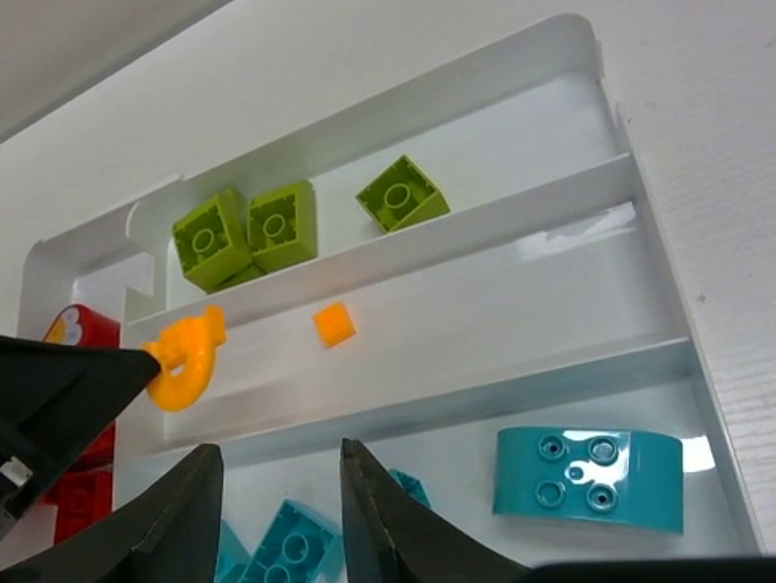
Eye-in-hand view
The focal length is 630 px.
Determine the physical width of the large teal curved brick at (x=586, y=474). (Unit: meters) Roughly 0.030 m.
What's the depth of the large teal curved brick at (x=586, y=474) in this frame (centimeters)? Maybe 20.8 cm.
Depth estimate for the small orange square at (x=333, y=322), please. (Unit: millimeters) Looks like 313 mm.
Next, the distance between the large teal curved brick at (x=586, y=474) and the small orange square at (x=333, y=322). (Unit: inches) Straight line: 5.7 in.
